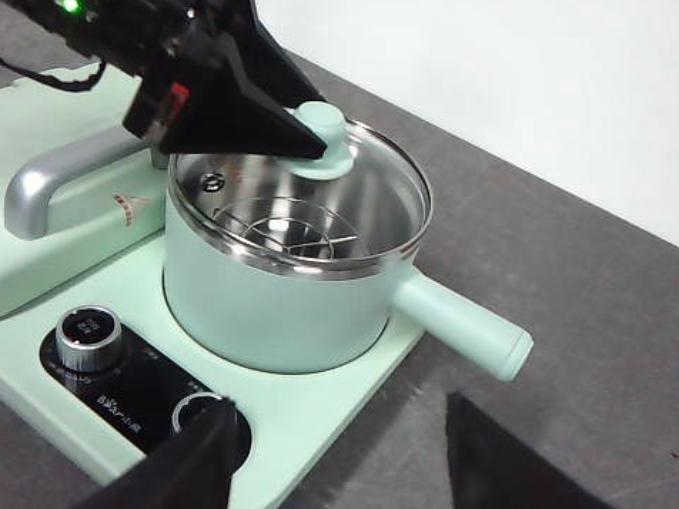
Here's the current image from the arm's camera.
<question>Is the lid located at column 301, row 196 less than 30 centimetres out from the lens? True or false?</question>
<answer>false</answer>
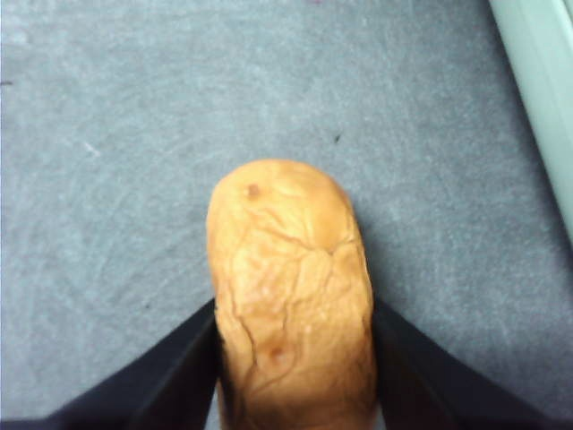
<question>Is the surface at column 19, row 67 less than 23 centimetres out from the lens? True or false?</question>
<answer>true</answer>
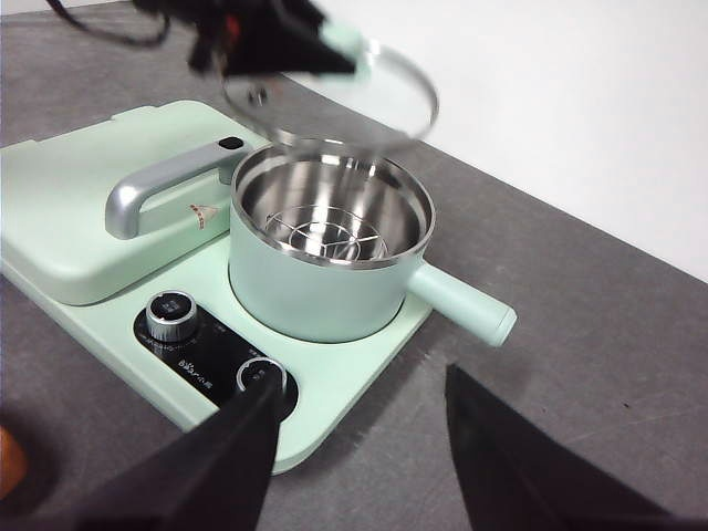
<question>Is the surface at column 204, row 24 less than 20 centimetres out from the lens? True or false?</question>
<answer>false</answer>
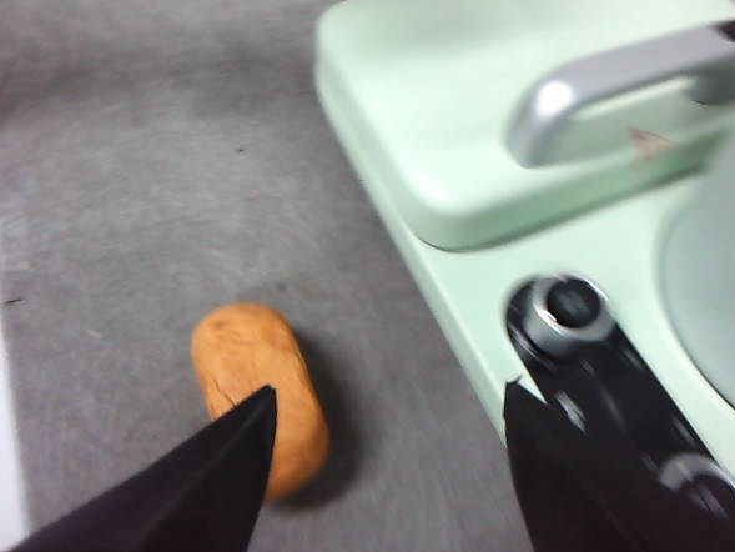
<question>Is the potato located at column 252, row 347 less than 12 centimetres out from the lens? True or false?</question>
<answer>false</answer>
